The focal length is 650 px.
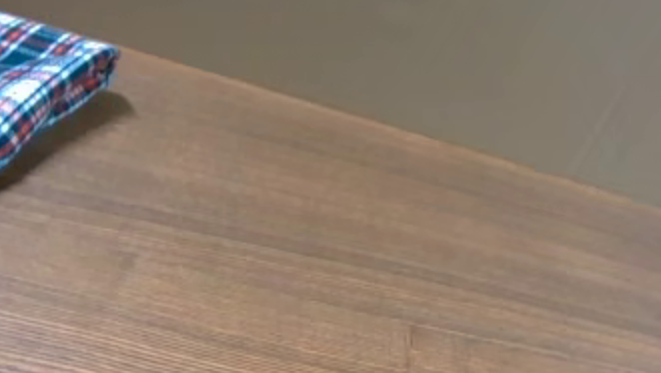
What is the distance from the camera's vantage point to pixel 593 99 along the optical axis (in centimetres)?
60.3

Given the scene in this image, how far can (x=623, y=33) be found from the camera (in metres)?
0.567

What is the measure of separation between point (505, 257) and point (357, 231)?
0.118 metres

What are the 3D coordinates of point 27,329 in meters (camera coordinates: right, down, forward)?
(-0.140, 0.066, 0.310)

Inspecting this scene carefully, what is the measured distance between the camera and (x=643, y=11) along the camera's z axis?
1.822ft

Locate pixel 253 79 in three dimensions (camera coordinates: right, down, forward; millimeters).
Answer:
(-71, -101, 616)

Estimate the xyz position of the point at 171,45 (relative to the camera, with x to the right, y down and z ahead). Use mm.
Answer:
(-144, -129, 605)

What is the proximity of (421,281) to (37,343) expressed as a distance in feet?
0.755

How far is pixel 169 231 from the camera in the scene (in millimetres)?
398

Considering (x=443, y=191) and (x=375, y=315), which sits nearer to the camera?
(x=375, y=315)

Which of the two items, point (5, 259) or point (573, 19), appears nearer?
point (5, 259)

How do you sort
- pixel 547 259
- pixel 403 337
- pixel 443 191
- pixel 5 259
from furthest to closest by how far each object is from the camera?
pixel 443 191
pixel 547 259
pixel 403 337
pixel 5 259

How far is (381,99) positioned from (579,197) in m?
0.215

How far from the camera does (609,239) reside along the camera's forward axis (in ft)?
1.841

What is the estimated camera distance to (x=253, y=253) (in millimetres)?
404

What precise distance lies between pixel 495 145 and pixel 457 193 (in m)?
0.111

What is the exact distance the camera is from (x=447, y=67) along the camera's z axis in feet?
1.959

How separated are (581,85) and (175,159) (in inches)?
14.85

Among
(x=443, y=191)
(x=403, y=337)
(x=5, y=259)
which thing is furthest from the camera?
(x=443, y=191)

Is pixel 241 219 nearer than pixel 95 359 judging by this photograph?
No

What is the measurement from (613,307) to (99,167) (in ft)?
1.232

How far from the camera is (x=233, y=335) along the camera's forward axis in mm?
342

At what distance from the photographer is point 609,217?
0.598m
